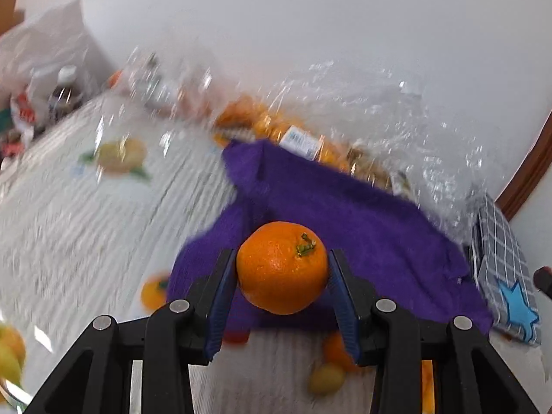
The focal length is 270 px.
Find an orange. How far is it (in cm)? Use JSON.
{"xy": [281, 267], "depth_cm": 10.4}
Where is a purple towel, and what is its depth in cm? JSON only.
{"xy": [351, 229], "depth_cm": 31.7}
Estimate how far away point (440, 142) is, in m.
0.39
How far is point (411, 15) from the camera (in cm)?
37.7
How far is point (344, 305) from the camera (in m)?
0.08
